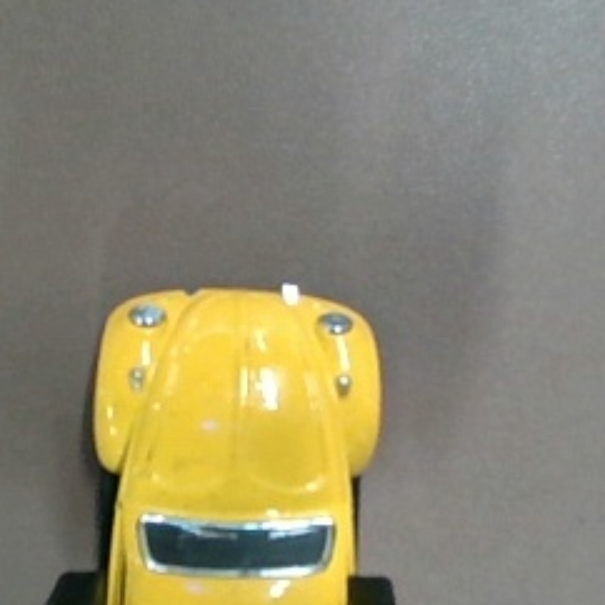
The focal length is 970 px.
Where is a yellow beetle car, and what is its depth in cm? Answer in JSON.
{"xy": [226, 536], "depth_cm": 13.8}
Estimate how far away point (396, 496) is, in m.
0.178
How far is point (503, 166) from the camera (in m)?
0.177
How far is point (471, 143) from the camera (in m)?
0.177
